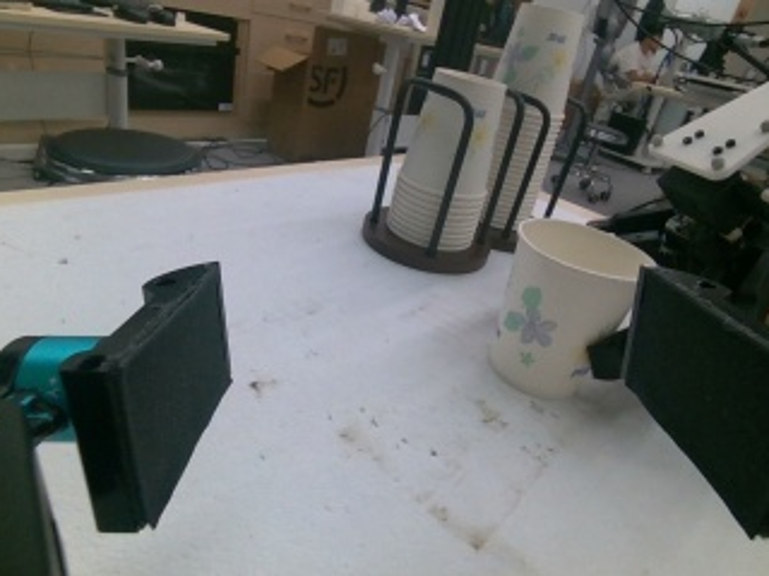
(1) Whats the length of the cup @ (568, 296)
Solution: 3.9 inches
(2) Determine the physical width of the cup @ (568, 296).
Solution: 2.1 inches
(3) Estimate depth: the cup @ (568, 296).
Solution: 9.8 inches
